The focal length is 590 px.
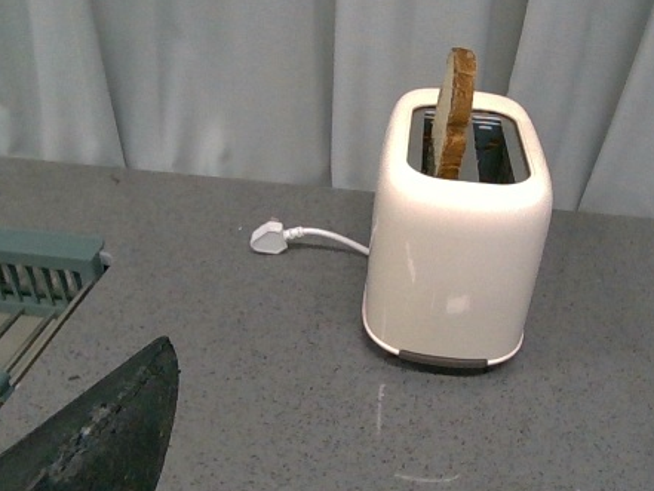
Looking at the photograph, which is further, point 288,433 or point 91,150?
point 91,150

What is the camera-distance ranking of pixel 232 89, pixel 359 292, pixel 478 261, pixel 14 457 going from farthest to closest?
pixel 232 89 → pixel 359 292 → pixel 478 261 → pixel 14 457

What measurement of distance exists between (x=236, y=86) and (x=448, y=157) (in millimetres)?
372

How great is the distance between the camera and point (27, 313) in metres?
0.613

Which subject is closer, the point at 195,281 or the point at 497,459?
the point at 497,459

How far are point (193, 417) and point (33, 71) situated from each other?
0.518 m

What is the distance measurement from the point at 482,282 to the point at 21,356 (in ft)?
1.381

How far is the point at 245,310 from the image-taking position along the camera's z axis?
545mm

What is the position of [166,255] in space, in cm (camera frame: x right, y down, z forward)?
(-16.3, 1.1, 61.9)

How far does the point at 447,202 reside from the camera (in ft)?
1.297

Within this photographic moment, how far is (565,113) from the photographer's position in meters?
0.633

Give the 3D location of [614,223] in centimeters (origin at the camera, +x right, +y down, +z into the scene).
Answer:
(34.7, -2.7, 69.1)

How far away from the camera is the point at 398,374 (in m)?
0.478

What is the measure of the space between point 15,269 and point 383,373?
40.6cm

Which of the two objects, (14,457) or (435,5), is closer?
(14,457)

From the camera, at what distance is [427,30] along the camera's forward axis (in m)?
0.618

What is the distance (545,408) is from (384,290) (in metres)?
0.156

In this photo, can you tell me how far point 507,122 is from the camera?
502 mm

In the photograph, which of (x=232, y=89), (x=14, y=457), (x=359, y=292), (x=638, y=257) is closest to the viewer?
(x=14, y=457)

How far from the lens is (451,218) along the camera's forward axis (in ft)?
1.303

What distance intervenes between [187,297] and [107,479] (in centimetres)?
49.4

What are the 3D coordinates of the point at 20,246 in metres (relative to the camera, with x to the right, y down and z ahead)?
(-0.310, 0.002, 0.617)

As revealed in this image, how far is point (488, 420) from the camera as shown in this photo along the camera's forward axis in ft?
1.441
